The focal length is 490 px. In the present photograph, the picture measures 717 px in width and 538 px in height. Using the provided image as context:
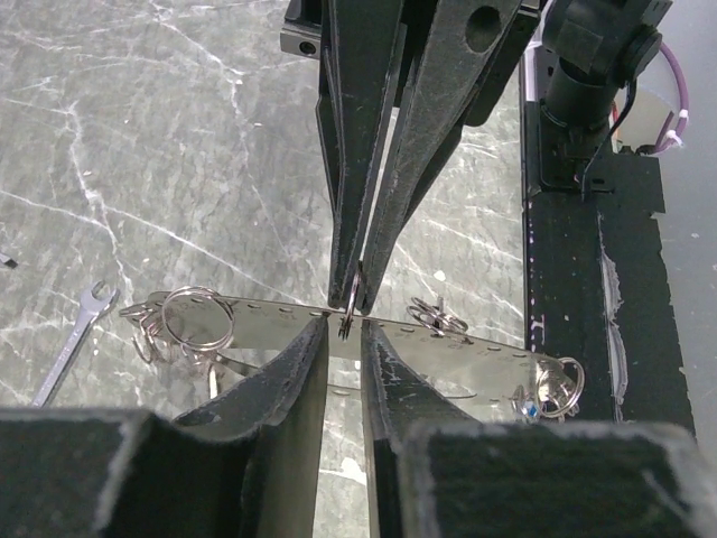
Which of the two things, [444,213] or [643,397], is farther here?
[444,213]

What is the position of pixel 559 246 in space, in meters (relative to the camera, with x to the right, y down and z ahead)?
(0.180, -0.021, 0.430)

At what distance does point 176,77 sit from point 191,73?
18 millimetres

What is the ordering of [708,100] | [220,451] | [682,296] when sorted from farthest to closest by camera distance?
[708,100], [682,296], [220,451]

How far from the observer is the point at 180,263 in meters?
0.452

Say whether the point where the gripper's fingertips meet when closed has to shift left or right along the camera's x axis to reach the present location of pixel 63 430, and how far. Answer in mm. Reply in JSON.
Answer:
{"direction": "left", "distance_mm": 16}

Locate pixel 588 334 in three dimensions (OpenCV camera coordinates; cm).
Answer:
(18.8, 5.3, 39.0)

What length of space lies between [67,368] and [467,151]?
42.0cm

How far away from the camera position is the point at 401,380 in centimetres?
9.6

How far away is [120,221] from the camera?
481mm

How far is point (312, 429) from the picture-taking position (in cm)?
10.7

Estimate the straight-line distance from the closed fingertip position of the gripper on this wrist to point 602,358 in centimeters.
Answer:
30.8

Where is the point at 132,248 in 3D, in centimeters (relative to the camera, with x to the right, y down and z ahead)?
(-21.6, -2.0, 46.4)

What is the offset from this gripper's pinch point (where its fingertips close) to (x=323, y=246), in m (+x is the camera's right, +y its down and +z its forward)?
(-0.028, -0.040, 0.302)

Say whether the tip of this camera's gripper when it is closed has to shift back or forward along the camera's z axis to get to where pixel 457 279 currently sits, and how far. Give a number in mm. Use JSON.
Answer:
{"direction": "forward", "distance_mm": 275}

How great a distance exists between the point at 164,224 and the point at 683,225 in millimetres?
486

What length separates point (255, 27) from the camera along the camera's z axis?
1.999ft

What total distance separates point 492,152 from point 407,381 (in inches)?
17.14

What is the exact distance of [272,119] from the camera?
0.531m

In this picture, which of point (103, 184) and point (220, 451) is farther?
point (103, 184)

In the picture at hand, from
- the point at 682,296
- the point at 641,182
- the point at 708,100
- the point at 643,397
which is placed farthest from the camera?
the point at 708,100

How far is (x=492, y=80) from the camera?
0.155 m

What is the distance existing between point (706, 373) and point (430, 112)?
374mm

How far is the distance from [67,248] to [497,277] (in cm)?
40.8

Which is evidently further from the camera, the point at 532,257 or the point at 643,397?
the point at 532,257

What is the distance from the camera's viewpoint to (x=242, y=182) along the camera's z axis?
493 millimetres

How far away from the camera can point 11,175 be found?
20.46 inches
